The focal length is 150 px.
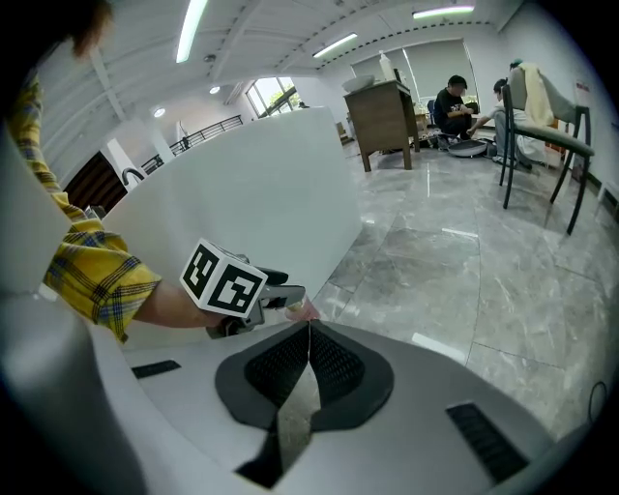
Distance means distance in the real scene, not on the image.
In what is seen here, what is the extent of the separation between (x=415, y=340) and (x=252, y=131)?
65.4 cm

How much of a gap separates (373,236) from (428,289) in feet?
1.112

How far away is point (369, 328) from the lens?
0.387 m

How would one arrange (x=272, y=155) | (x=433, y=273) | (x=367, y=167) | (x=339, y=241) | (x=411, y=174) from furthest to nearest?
(x=367, y=167) → (x=411, y=174) → (x=339, y=241) → (x=433, y=273) → (x=272, y=155)

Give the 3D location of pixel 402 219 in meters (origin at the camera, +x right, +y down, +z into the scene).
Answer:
(0.461, -0.147, 0.652)

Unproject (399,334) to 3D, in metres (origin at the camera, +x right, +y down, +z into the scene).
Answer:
(0.250, 0.239, 0.337)

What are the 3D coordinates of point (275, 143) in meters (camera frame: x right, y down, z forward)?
(-0.085, -0.259, 0.308)

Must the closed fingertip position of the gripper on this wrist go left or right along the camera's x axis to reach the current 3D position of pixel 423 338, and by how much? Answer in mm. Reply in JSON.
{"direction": "right", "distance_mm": 311}

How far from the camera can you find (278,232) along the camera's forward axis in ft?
1.229

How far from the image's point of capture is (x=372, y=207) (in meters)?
0.833

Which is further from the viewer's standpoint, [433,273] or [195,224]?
[433,273]

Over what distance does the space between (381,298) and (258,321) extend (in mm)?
398

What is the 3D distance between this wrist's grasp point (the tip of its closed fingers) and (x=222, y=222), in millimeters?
259

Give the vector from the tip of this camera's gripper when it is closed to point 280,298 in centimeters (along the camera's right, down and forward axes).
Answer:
(-4.1, 2.7, 12.4)

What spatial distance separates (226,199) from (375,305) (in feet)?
1.637

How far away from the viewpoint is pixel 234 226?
28.9 centimetres

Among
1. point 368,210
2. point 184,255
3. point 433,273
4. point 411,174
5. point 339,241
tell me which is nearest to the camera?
point 184,255

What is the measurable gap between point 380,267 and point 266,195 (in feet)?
1.518

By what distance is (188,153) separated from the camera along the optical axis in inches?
7.45

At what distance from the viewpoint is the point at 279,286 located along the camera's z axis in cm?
23.6

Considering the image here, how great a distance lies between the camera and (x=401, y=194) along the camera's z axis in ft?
2.671

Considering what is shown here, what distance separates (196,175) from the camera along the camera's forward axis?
212 millimetres

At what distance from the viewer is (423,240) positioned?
20.56 inches

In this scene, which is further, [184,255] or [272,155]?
[272,155]

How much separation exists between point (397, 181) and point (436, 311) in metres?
0.993

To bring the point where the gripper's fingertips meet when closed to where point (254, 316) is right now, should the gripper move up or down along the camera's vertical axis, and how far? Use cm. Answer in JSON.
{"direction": "down", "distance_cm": 4.1}

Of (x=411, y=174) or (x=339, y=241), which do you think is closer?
(x=339, y=241)
